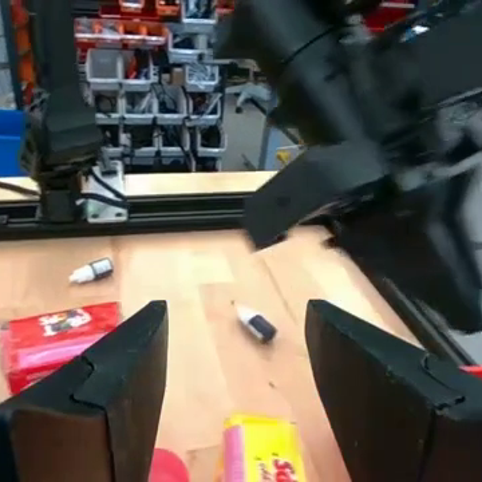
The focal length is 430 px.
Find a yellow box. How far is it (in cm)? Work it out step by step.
Position in the image: (252, 449)
Opposite edges: (224, 447), (300, 447)
Size in pixels = 300 - 224 = 76 px
Real size: about 3.6 cm
Distance = focal length * real size / size in pixels = 430 * 3.6 / 76 = 20.4 cm
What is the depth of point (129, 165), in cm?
213.9
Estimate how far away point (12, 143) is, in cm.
199.5
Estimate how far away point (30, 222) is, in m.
0.545
